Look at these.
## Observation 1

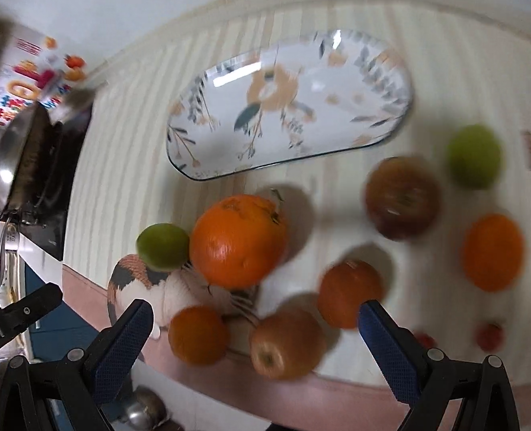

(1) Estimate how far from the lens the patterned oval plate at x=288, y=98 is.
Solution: It's 25.5 centimeters away.
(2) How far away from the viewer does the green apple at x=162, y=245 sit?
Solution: It's about 24.3 centimeters away.
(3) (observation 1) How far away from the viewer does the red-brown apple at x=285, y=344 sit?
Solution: Estimated at 16.4 centimeters.
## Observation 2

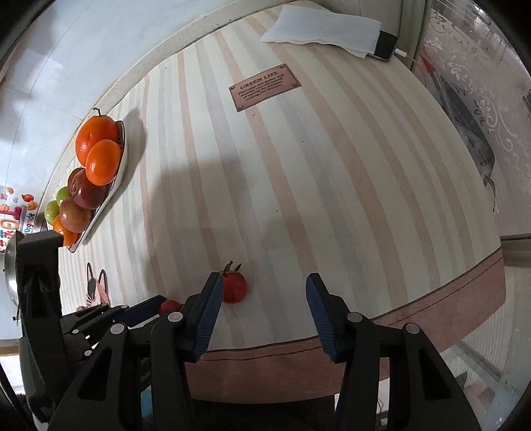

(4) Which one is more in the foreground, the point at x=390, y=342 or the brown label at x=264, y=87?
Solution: The point at x=390, y=342 is closer.
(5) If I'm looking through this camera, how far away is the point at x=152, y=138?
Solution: 23.3 centimeters, roughly.
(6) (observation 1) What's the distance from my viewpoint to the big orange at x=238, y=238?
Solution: I'd say 18.5 centimeters.
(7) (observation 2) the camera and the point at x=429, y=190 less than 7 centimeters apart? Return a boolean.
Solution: false
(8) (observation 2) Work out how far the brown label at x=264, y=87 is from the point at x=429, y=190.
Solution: I get 19.3 centimeters.
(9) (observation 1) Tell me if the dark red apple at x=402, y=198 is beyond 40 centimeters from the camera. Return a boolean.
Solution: false
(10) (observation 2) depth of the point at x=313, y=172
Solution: Depth: 16.3 centimeters.
